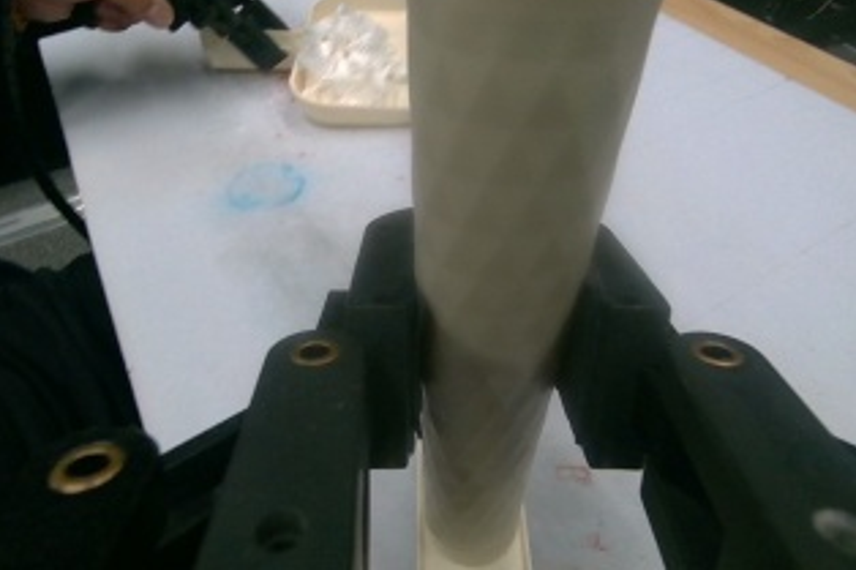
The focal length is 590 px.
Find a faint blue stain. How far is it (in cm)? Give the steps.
Pixel: (265, 186)
Endpoints: (230, 186), (303, 186)
Size in pixels = 303 − 230 = 73 px
Real size ≈ 4.7 cm
Distance = focal length × real size / size in pixels = 590 × 4.7 / 73 = 38.0 cm
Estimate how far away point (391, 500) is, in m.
0.24
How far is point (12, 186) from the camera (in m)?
1.44
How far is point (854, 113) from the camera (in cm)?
42.4
